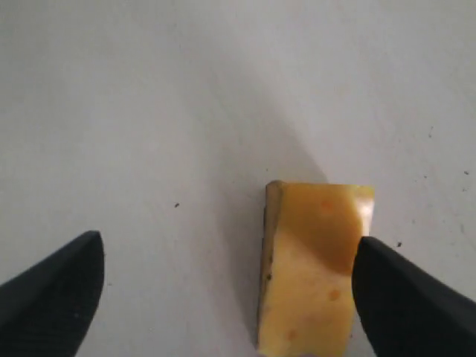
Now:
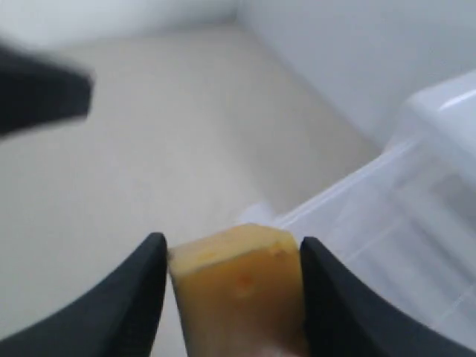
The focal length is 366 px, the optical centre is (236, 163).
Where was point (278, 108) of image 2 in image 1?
out of view
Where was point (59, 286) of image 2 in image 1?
[84, 72]
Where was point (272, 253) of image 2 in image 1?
moved
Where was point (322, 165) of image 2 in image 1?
out of view
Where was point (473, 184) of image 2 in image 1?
out of view
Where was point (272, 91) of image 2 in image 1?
out of view
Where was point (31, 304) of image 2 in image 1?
[32, 96]
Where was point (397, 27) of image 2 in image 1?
out of view
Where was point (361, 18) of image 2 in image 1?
out of view
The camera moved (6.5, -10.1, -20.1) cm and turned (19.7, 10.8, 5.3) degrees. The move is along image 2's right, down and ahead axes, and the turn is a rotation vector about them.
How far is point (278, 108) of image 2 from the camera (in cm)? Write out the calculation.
Match in image 1: out of view, so can't triangulate
Depth ≈ 63.9 cm
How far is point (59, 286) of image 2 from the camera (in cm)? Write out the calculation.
Match in image 1: (84, 72)
Lens distortion: small
With the camera's turn undone = (84, 72) rotated by (-19.7, -10.8, -5.3) degrees = (-4, 216)
Shift in y = 216 − 286 = -70 px
Pixels from centre = 216 − 163 = 53 px
Depth = (focal length × move down − pixels from centre × move ahead) ÷ shift = (366 × (-10.1) − 53 × (-20.1)) ÷ (-70) = (-3696.6 − (-1065.3)) ÷ (-70) = -2631.3 ÷ (-70) = 37.6 cm
